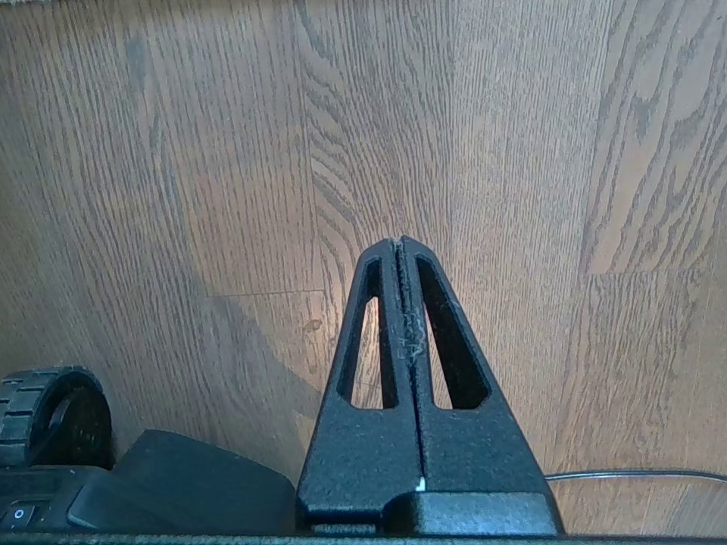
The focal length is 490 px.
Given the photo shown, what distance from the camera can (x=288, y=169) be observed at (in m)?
0.44

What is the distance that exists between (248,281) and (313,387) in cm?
14.1

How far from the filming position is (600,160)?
431mm

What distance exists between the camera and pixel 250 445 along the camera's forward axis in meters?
0.56

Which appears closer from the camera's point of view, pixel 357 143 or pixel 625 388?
pixel 357 143

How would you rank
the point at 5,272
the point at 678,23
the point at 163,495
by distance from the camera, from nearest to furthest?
the point at 678,23
the point at 163,495
the point at 5,272

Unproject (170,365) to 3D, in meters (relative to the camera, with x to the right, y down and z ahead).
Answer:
(-0.211, 0.102, 0.522)

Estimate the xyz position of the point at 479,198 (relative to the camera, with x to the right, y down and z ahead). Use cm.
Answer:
(10.5, -6.7, 44.5)

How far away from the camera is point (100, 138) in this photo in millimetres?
427

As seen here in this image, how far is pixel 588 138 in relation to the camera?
42.4 cm

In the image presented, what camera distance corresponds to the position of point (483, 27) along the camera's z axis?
1.282ft

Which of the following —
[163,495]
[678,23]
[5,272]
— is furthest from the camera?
[5,272]

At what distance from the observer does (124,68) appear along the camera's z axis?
40.4 centimetres

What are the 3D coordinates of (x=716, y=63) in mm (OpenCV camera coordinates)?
(290, -172, 402)

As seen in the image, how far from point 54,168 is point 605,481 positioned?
2.228ft

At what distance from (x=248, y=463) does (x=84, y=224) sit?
303mm

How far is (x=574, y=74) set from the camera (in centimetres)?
40.4

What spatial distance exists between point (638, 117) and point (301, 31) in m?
0.29

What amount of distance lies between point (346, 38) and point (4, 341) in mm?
469

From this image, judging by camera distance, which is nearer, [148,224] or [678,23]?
[678,23]

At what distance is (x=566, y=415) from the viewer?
538 mm

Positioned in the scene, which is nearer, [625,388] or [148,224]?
[148,224]

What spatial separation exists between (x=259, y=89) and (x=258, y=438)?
14.95 inches
